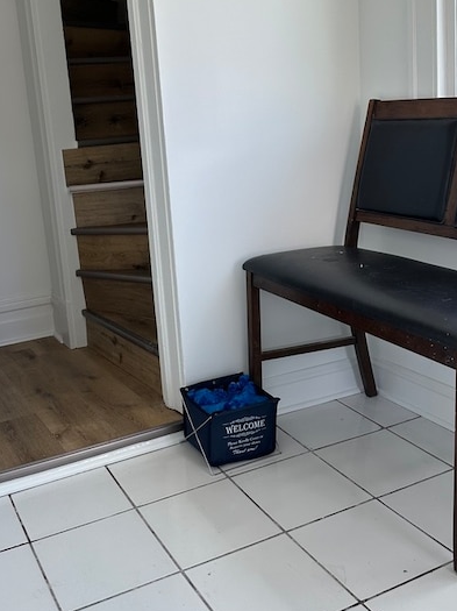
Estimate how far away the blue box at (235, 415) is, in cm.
206.1
